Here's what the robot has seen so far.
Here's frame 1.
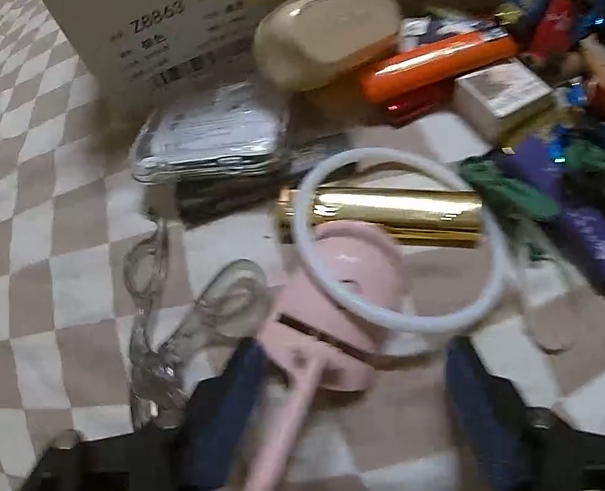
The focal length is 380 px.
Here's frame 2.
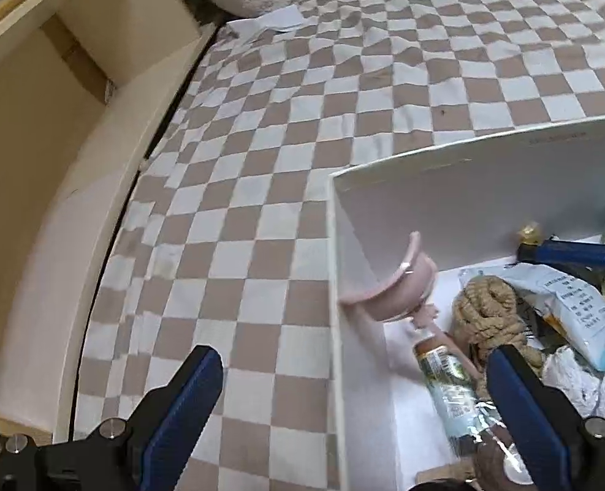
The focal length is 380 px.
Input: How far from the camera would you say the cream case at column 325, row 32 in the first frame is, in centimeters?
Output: 13.6 centimetres
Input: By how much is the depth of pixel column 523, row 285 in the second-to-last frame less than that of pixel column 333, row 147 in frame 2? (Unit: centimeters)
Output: 23.5 centimetres
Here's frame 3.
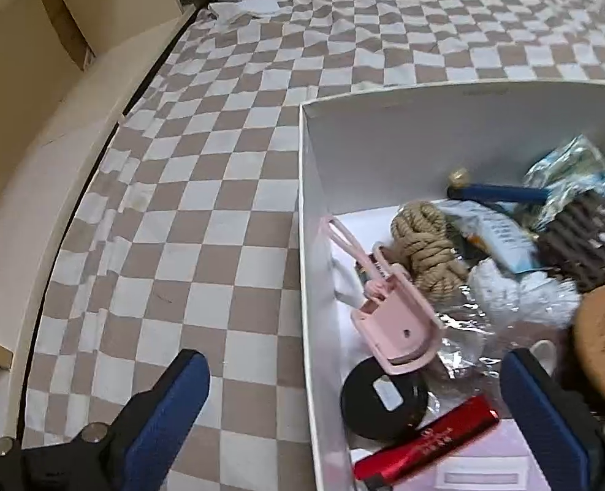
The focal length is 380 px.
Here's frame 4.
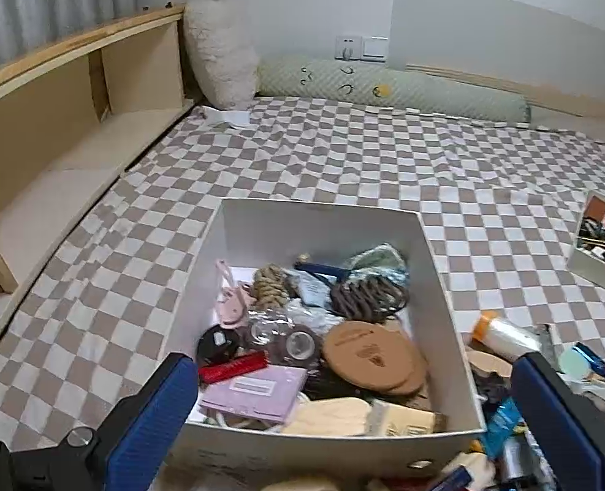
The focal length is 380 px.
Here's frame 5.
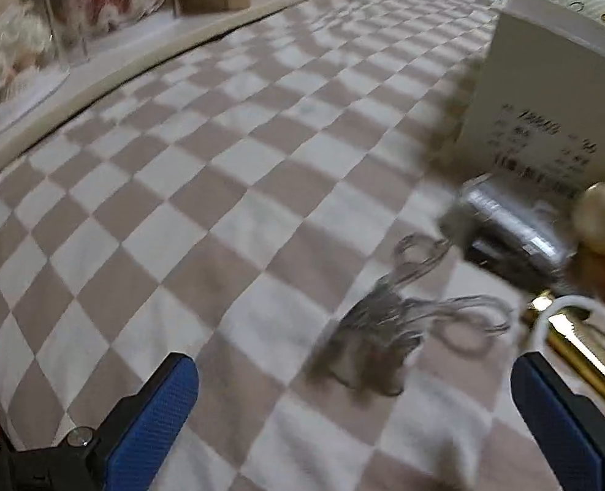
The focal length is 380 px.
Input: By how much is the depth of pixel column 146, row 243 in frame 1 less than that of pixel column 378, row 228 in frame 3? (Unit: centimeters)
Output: 14.2 centimetres
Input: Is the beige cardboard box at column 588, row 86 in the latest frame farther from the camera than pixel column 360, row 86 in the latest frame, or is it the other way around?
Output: pixel column 360, row 86 in the latest frame
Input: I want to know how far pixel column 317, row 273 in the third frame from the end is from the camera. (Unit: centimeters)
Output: 19.7 centimetres
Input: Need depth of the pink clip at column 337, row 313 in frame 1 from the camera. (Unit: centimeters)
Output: 11.6 centimetres
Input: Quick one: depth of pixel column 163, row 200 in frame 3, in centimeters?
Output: 36.8 centimetres
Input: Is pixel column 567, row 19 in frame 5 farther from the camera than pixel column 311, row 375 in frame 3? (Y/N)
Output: Y
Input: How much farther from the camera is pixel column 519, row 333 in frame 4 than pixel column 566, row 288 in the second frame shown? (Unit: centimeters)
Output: 21.4 centimetres
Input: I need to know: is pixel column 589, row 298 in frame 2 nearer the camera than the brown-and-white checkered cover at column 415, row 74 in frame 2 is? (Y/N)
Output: Y
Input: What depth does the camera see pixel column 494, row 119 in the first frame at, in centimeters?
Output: 14.6 centimetres
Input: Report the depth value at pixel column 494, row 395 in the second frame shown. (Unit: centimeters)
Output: 9.4 centimetres
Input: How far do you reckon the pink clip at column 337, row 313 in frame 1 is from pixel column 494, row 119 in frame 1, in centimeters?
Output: 11.2 centimetres
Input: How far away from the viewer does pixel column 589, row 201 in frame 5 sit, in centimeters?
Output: 16.3 centimetres
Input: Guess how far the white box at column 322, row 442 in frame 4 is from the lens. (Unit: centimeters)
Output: 24.3 centimetres
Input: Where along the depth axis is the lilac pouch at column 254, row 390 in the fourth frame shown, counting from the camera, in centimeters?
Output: 34.3 centimetres
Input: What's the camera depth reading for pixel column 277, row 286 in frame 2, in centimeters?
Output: 29.8 centimetres
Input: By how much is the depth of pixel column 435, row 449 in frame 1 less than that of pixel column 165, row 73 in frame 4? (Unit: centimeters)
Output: 78.0 centimetres
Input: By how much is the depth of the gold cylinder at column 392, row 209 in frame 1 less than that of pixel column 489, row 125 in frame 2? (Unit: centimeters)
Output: 16.8 centimetres
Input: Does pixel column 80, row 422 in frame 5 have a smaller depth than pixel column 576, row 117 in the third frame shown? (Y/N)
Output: Y
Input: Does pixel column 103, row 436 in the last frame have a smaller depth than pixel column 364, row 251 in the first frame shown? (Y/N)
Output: Y
